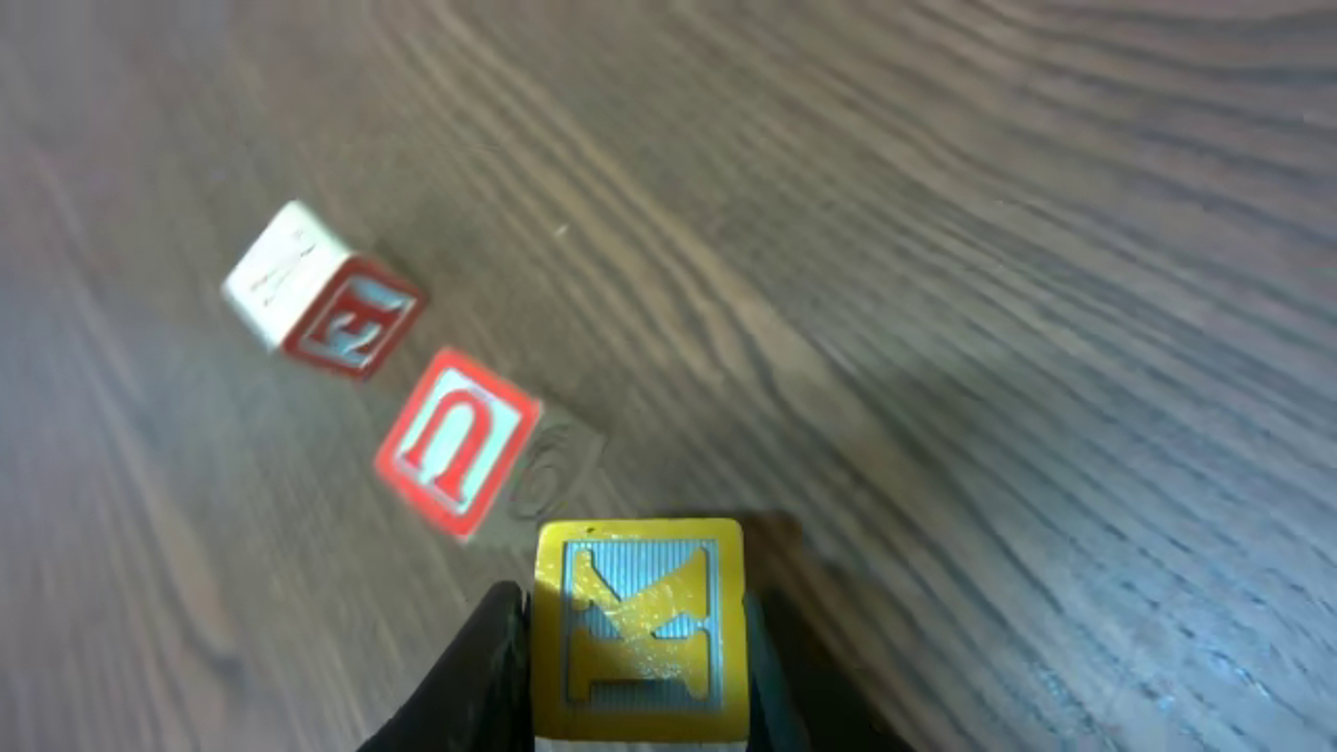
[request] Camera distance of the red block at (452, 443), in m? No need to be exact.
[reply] 0.13 metres
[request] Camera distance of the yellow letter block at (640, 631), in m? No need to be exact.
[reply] 0.09 metres
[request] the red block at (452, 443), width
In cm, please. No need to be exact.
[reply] 4 centimetres
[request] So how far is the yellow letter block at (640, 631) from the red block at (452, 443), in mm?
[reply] 60 millimetres
